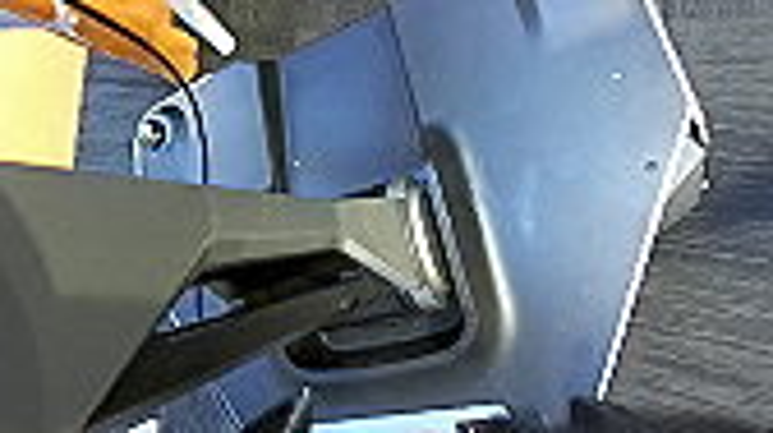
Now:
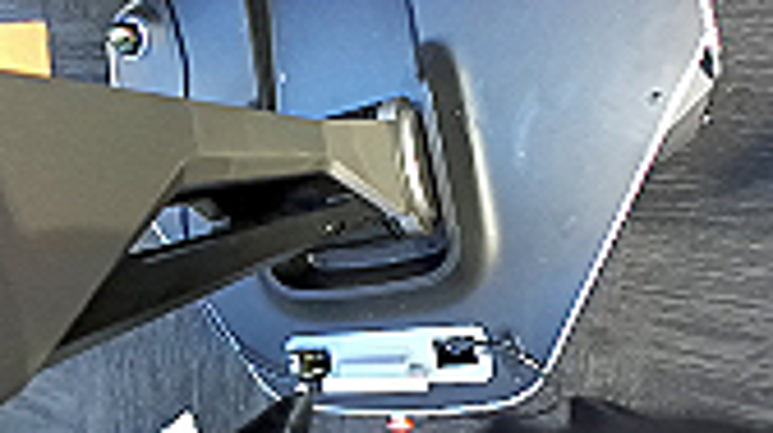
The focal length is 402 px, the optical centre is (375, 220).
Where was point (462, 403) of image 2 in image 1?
out of view
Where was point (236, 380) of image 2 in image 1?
out of view
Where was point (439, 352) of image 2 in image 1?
out of view
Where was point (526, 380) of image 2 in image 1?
out of view
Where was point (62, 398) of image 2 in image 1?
out of view
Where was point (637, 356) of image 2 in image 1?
out of view
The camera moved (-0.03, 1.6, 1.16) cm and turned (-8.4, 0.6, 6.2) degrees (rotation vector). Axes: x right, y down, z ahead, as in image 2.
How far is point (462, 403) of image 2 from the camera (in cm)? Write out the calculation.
Match in image 1: out of view, so can't triangulate
Depth ≈ 39.3 cm
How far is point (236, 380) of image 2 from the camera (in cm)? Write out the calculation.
Match in image 1: out of view, so can't triangulate
Depth ≈ 90.9 cm
